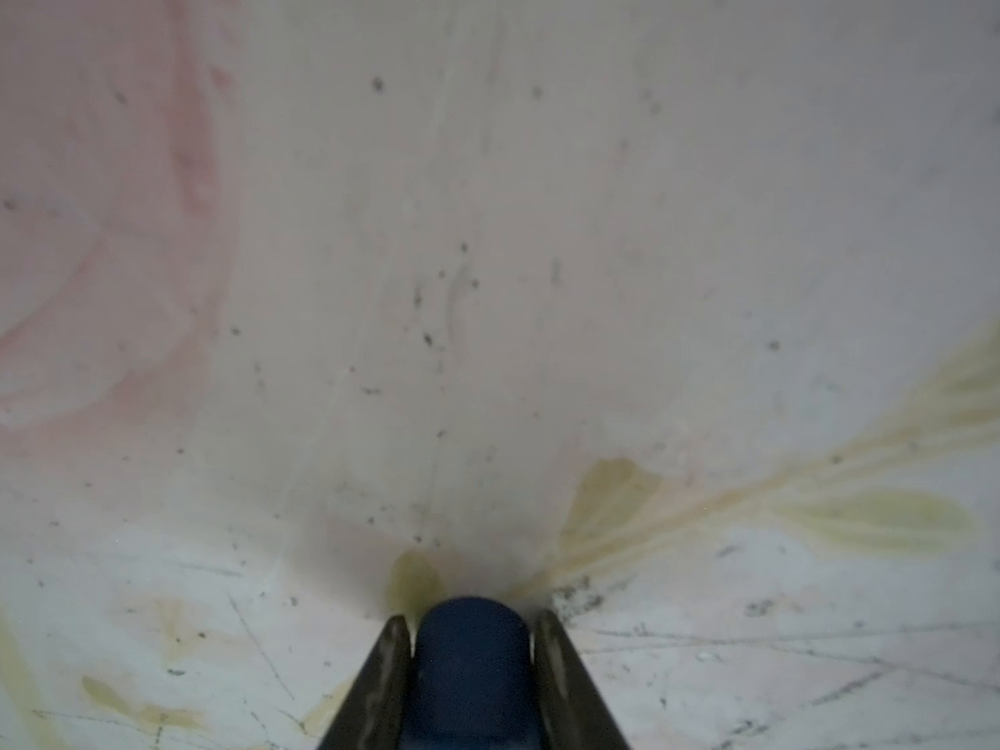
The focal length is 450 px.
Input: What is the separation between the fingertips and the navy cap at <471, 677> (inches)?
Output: 0.6
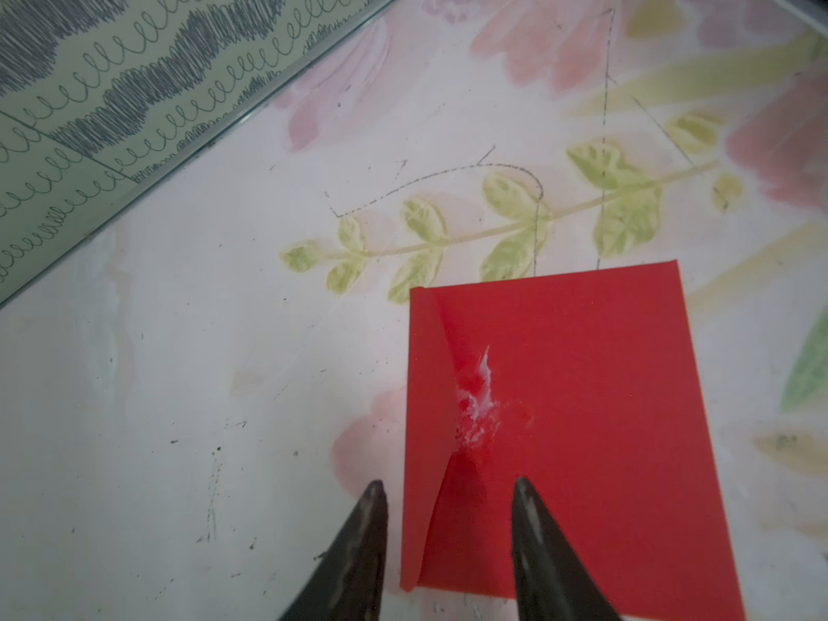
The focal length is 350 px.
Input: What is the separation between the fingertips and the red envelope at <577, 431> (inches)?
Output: 2.3
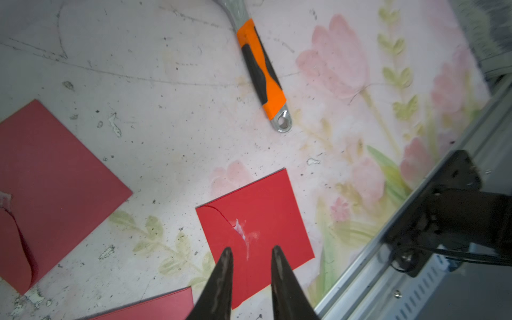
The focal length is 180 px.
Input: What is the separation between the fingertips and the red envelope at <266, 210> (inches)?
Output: 4.5
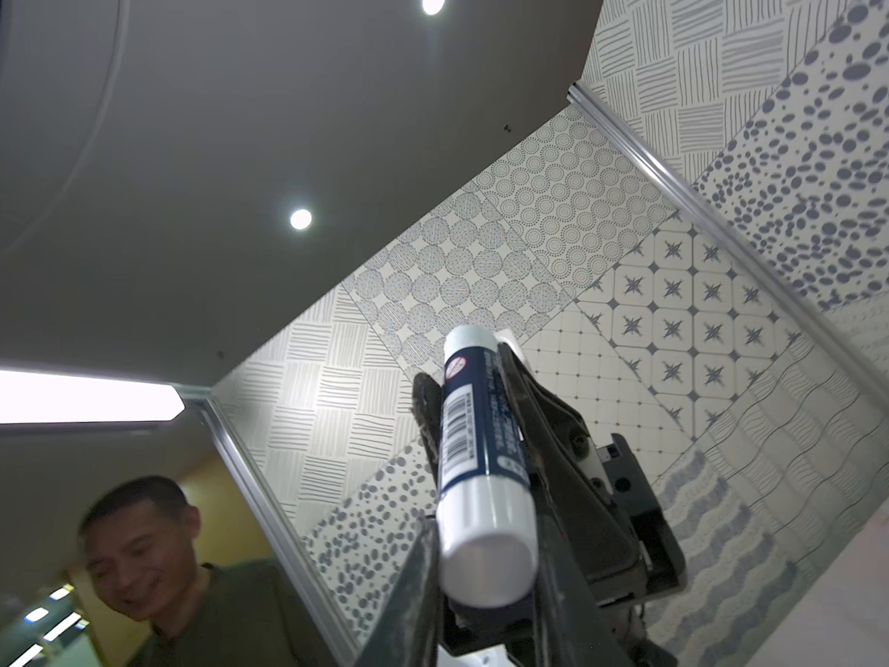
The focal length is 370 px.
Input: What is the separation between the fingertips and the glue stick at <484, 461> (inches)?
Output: 0.8
